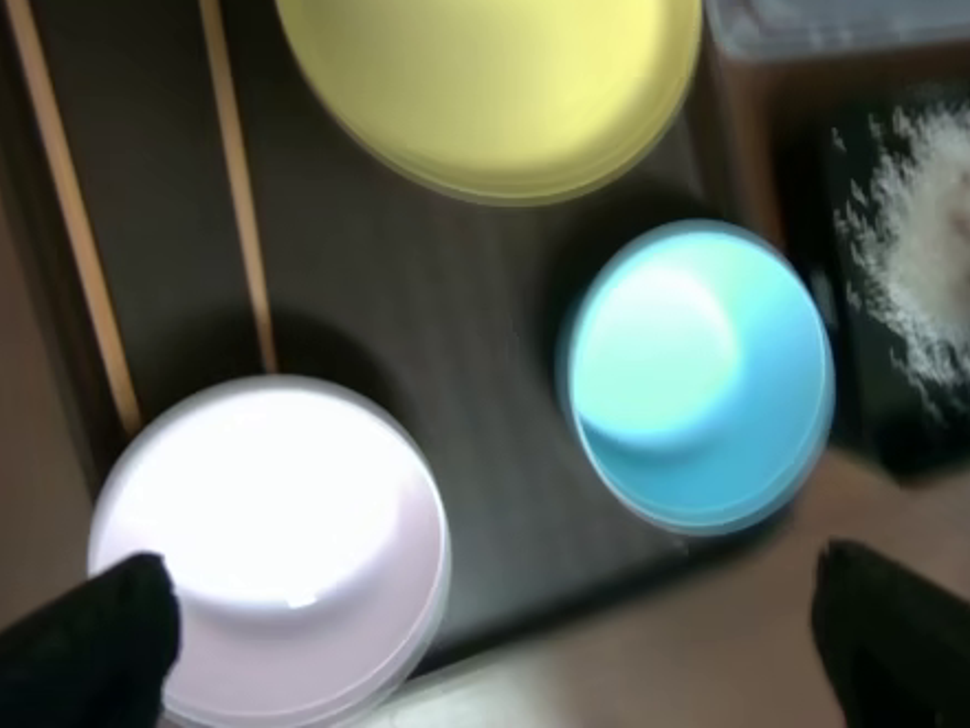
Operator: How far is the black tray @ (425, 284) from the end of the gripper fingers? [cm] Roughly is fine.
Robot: roughly 22 centimetres
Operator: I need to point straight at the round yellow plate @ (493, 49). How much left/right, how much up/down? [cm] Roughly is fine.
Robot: 0 centimetres right, 5 centimetres up
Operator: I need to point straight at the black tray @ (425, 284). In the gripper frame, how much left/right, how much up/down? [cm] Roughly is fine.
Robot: 2 centimetres left, 4 centimetres down
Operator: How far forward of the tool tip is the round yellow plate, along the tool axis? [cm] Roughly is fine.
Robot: roughly 26 centimetres
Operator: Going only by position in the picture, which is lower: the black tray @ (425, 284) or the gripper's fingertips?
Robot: the gripper's fingertips
